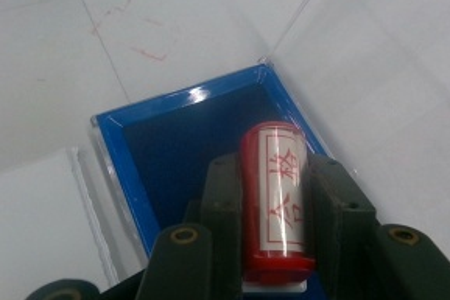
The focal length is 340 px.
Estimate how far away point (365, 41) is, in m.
0.200
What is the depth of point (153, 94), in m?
0.168
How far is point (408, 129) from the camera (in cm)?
17.6
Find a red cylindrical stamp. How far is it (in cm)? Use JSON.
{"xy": [277, 261], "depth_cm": 7.9}
